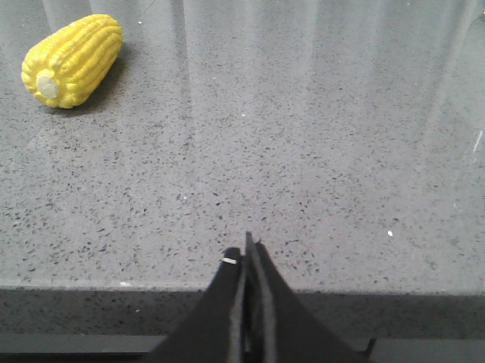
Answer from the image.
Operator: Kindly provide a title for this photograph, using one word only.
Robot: Countertop
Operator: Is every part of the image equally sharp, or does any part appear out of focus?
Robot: The speckled surface is fairly sharp, whereas the dark part at the bottom centre appears blurred.
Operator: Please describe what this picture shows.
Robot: The picture shows a speckled grey stone-like surface with a yellow object resembling an ear of corn near its upper left corner, and a dark, blurred part of the gripper at the bottom.
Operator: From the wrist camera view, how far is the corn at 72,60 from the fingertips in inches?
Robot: about 9.3 inches
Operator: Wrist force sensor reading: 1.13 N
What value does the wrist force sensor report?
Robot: The wrist force sensor reports 1.13 N.
